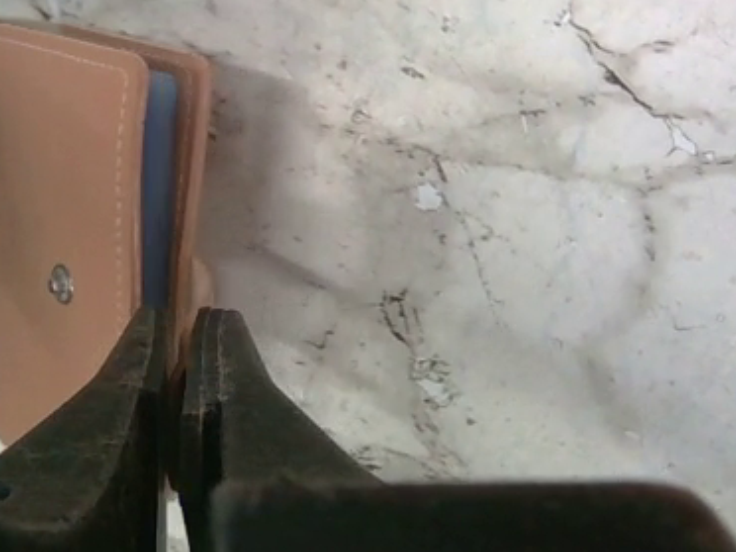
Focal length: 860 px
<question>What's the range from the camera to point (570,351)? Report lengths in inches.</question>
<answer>7.6 in</answer>
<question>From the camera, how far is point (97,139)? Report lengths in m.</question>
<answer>0.157 m</answer>
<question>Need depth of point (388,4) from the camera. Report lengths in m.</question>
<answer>0.179 m</answer>
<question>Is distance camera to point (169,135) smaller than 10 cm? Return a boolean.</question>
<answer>false</answer>
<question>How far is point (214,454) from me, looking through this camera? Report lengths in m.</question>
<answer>0.086 m</answer>
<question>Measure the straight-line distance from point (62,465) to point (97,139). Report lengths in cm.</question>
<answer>9.3 cm</answer>
